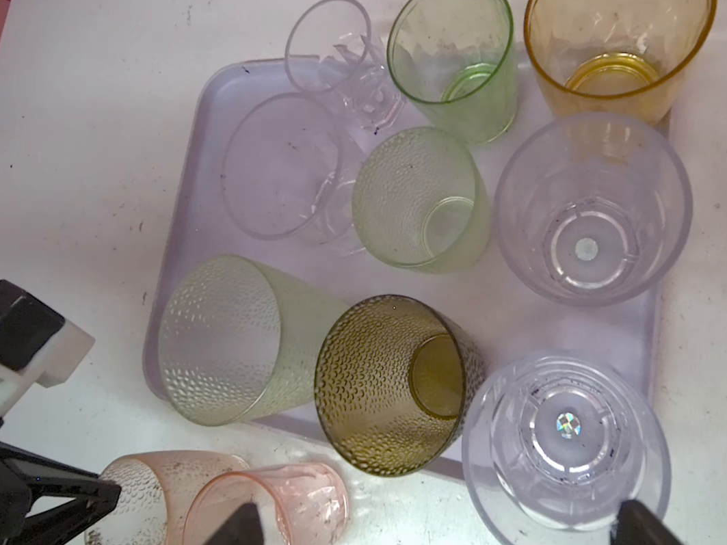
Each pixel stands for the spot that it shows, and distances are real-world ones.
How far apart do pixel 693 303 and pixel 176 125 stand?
449 mm

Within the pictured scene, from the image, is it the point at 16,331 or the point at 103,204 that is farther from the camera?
the point at 103,204

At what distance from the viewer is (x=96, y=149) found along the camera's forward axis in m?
0.509

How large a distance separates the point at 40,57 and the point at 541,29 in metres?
0.590

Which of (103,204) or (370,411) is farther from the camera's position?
(103,204)

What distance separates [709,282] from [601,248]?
6.2 cm

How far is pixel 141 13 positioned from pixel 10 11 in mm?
242

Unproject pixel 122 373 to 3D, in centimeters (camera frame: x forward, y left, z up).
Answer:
(44.1, 20.6, -8.2)

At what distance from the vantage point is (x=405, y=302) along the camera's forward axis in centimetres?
21.9

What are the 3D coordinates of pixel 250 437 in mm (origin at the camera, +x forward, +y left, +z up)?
(367, 82, -116)

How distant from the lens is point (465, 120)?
0.868 feet

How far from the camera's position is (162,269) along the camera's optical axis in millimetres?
425

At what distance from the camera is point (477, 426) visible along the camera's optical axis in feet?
0.680

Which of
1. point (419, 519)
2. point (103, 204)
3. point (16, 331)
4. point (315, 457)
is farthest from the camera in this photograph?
point (103, 204)

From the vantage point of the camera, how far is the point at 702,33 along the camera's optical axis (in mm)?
177

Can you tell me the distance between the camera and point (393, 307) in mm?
233

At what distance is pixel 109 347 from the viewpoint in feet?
1.486

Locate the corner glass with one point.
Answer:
[565, 460]
